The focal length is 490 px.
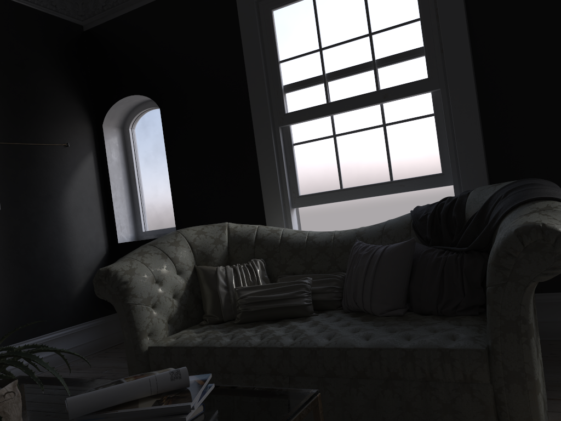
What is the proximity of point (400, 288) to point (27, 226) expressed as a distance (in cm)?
350

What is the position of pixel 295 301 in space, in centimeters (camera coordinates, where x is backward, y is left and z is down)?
(-311, -10, 52)

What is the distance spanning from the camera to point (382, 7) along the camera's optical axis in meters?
3.78

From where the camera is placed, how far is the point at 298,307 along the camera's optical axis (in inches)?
122

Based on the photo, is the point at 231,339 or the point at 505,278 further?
the point at 231,339

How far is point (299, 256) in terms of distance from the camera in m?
3.56

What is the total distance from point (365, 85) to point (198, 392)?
3.11 metres

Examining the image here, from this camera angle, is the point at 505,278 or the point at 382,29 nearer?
the point at 505,278

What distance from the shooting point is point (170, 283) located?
3377 mm

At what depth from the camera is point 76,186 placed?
5062mm

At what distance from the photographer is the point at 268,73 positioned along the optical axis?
13.9 ft

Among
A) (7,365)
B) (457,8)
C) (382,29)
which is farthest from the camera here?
(382,29)

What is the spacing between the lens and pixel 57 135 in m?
4.92

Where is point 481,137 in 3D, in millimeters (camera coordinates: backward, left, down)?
(-3463, -1435, -591)

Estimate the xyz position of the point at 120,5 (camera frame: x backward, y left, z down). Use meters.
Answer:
(-5.08, 1.68, -2.24)

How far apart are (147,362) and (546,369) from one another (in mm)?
2430

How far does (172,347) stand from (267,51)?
264 cm

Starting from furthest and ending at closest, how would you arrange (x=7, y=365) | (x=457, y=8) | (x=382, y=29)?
(x=382, y=29) → (x=457, y=8) → (x=7, y=365)

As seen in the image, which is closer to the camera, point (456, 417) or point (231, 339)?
point (456, 417)

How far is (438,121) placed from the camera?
12.0 ft

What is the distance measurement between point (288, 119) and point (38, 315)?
115 inches

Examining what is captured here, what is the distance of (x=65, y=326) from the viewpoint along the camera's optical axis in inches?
187

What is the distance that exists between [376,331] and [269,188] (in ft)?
6.71
